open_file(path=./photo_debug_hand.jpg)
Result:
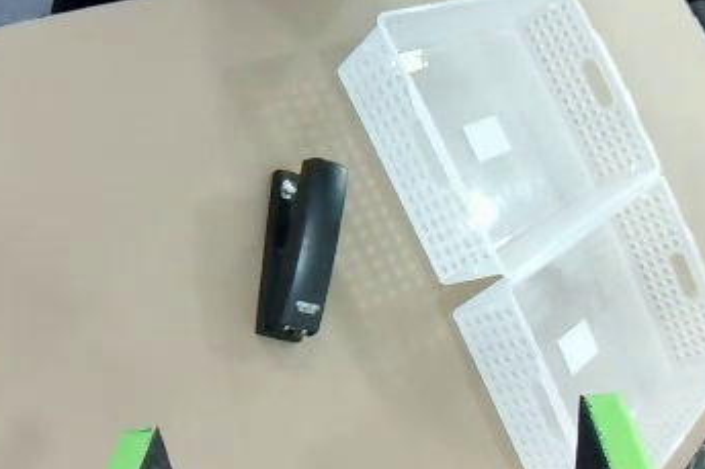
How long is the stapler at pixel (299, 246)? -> 11.8 centimeters
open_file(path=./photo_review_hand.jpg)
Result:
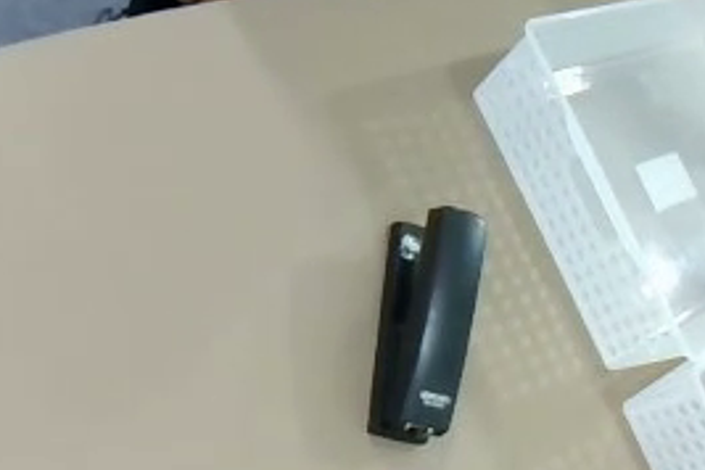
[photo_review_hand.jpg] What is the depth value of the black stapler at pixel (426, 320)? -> 46.1 centimeters
